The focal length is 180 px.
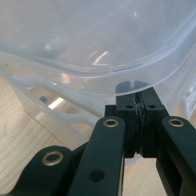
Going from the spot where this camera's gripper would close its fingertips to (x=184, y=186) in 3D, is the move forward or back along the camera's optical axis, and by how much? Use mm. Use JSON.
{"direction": "back", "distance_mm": 53}

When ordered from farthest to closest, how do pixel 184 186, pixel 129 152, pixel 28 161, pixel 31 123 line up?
1. pixel 31 123
2. pixel 28 161
3. pixel 129 152
4. pixel 184 186

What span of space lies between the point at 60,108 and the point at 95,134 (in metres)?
0.220

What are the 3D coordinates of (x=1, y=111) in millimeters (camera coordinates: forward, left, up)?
(268, 136, -19)

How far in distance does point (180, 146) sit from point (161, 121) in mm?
17

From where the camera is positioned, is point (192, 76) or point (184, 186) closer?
point (184, 186)

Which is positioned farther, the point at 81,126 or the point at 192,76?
the point at 81,126

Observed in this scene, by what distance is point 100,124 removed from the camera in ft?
0.247

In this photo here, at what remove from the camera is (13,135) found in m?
0.254

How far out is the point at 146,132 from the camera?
83 mm

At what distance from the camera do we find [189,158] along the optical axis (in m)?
0.052

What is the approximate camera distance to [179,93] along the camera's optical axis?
0.675ft

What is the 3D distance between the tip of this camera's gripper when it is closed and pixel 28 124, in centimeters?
19.9

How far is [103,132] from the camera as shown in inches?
2.76

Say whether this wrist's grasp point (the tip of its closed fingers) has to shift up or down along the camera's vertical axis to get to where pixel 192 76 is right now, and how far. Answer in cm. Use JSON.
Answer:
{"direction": "up", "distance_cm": 2.3}

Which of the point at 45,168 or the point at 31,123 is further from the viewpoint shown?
the point at 31,123

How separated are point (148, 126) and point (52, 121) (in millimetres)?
184

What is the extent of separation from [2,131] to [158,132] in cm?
23.9

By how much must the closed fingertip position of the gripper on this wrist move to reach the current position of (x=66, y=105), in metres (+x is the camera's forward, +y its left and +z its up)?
(0.178, 0.066, -0.017)

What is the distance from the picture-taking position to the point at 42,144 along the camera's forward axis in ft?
0.826

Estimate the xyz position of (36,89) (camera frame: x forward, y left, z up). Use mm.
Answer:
(291, 95, 13)

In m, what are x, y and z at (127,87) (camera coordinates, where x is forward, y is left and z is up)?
(0.100, -0.017, 0.006)

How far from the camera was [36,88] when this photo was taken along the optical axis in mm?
292

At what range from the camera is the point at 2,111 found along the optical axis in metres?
0.268

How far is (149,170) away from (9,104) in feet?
0.739

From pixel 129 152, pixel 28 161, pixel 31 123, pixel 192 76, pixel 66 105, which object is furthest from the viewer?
pixel 66 105

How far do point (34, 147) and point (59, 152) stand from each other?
204 millimetres
